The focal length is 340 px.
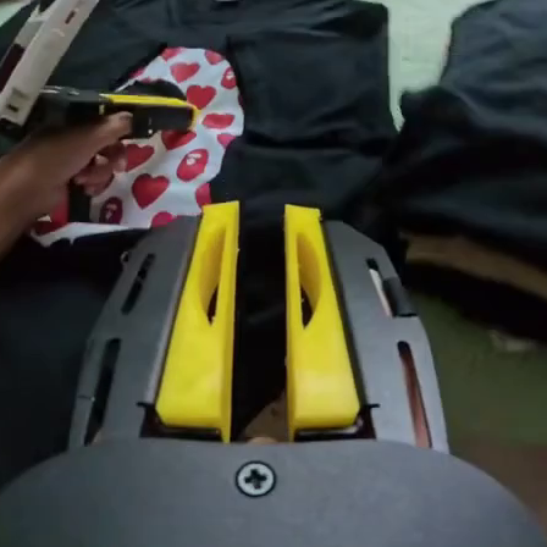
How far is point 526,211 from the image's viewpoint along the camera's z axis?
0.154 m

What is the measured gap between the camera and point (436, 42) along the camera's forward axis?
33.4 centimetres

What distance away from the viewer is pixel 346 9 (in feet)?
1.189

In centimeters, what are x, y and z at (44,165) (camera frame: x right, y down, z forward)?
(-15.9, -7.0, 19.6)

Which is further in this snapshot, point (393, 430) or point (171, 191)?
point (171, 191)

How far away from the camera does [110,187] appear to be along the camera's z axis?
0.924 feet

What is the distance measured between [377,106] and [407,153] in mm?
135

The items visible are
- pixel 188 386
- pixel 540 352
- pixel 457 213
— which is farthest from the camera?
pixel 540 352

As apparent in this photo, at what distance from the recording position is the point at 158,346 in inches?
2.87

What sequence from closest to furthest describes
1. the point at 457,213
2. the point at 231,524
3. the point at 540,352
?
the point at 231,524 < the point at 457,213 < the point at 540,352

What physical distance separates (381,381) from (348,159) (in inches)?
9.58

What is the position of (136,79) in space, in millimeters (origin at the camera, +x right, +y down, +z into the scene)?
(-162, -221, 336)

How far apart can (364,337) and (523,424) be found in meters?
0.268

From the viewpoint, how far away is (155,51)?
0.342 m

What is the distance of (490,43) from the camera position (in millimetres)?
207

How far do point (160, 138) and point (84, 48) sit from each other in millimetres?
231

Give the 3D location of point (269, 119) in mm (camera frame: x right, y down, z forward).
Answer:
(-4, -146, 302)

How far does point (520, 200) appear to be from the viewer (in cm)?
15.6

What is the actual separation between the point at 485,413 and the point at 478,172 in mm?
189

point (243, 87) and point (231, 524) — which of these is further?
point (243, 87)

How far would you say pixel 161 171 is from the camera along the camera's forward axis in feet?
0.925

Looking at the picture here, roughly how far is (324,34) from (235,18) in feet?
0.415

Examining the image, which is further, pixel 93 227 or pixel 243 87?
pixel 243 87
